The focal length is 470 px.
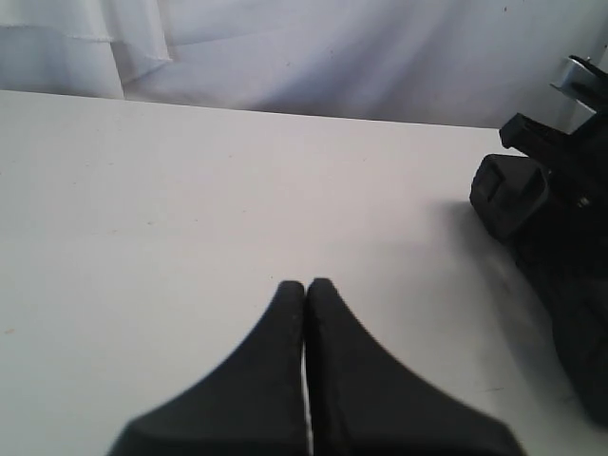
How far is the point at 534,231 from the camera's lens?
385mm

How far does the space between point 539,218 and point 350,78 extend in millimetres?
510

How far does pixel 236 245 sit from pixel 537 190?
0.261 metres

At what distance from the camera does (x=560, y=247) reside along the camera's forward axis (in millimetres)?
358

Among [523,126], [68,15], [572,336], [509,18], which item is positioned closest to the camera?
[572,336]

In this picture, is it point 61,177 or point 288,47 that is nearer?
point 61,177

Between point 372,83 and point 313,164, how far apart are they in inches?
13.30

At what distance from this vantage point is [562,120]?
2.845 ft

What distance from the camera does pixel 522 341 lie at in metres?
0.349

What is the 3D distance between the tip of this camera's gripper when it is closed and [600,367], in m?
0.248

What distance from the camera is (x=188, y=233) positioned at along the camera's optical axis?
0.436 metres

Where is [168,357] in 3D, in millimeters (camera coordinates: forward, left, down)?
(321, 91, 103)

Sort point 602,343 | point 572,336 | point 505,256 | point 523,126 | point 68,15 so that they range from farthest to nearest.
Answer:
point 68,15
point 505,256
point 523,126
point 572,336
point 602,343

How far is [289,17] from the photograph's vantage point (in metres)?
0.767

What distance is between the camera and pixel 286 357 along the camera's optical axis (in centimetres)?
7.9

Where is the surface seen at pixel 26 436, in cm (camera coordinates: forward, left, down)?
(27.1, 15.9, 13.2)

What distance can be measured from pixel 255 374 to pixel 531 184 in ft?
1.270

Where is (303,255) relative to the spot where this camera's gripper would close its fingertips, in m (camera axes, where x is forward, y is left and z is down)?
(0.299, 0.000, 0.011)

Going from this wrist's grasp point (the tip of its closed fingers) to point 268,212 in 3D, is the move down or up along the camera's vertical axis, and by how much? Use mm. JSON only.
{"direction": "up", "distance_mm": 26}

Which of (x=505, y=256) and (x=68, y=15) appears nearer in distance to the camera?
(x=505, y=256)

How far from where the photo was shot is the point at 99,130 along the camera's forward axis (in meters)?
0.609

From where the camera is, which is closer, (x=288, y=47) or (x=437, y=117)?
(x=288, y=47)

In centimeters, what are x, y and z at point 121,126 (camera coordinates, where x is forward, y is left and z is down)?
(62.0, 23.9, -10.6)

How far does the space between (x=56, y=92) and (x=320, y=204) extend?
1.891 ft

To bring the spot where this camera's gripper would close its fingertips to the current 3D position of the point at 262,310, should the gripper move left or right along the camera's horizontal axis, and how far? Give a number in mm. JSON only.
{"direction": "left", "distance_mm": 32}

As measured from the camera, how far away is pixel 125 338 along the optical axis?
332mm

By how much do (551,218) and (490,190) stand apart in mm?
76
